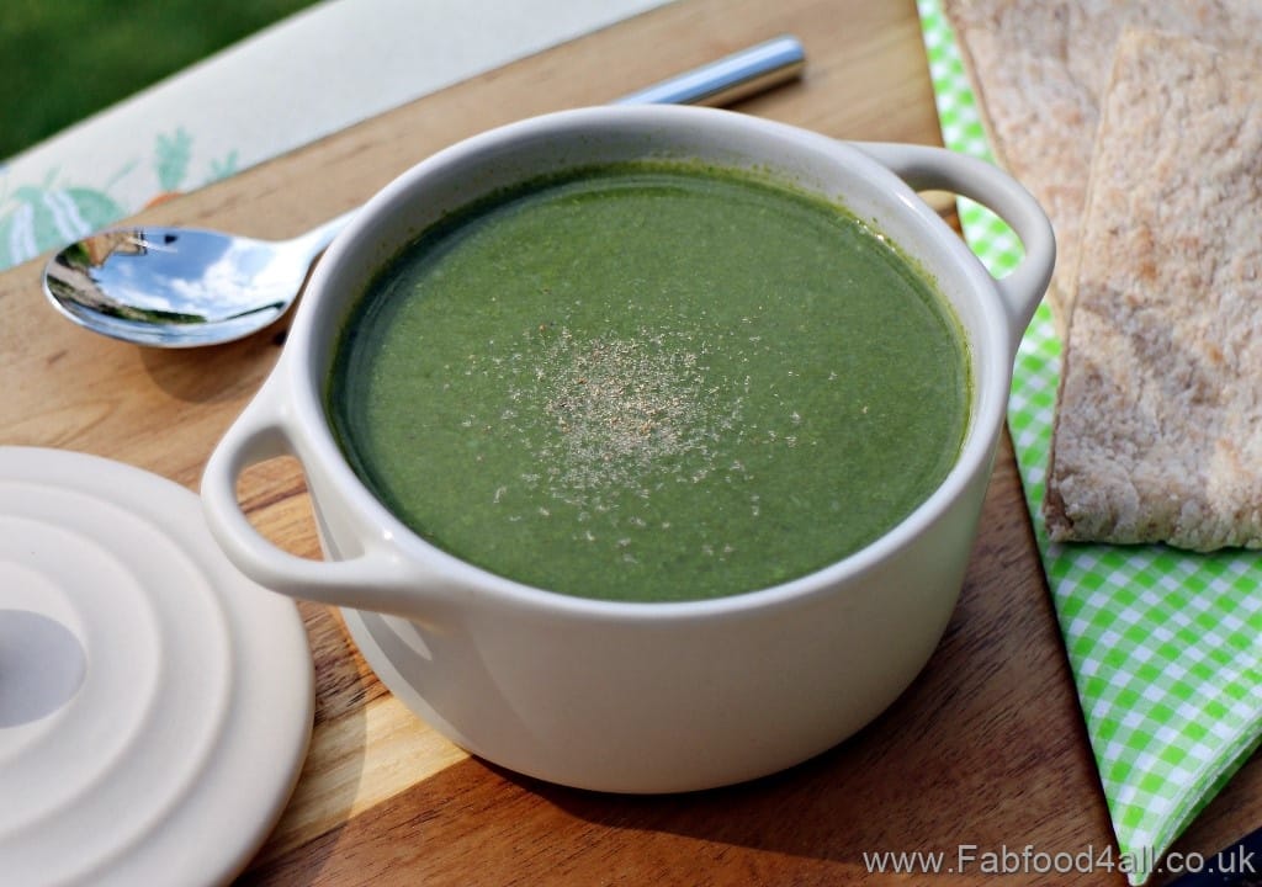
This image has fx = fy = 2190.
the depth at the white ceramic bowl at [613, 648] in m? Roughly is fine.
0.33 m.

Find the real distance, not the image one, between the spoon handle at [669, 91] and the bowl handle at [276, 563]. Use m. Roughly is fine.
0.19 m.

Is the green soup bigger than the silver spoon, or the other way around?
The silver spoon.

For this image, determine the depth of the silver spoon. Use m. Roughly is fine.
0.46 m.

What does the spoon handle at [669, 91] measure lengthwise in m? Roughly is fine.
0.12 m.

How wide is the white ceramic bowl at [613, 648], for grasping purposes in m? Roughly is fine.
0.12 m.

